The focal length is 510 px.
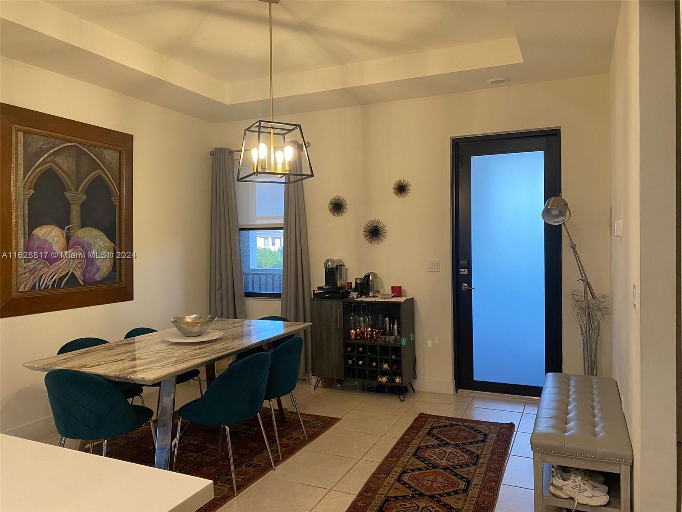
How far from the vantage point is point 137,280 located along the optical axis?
4.80m

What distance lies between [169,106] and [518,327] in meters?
3.98

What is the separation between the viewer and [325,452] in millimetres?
3514

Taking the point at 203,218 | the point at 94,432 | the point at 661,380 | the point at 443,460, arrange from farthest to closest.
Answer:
the point at 203,218, the point at 443,460, the point at 94,432, the point at 661,380

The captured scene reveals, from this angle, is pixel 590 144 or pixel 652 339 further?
pixel 590 144

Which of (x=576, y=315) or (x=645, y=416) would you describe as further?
(x=576, y=315)

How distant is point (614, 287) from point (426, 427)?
1.70m

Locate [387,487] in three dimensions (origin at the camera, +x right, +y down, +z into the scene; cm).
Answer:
(27, 135, 300)

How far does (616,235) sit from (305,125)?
3.34 metres

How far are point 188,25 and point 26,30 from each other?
1.06 metres

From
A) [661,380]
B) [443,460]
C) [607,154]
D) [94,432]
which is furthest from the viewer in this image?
[607,154]

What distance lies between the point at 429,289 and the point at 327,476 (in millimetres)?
2224

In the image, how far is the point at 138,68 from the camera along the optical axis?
4121mm

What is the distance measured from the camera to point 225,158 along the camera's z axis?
5.63 meters

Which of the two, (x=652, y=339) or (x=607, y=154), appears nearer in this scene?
(x=652, y=339)

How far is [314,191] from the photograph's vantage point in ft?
17.7

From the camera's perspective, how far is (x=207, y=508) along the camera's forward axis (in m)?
2.79

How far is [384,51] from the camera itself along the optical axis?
4328 mm

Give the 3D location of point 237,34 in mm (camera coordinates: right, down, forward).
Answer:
(-800, -1714, 3953)

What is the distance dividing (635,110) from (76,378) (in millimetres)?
2907

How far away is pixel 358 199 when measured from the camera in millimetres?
5184

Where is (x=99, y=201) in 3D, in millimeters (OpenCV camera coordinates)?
(-2082, -468, 4395)

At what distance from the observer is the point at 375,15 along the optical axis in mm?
3637
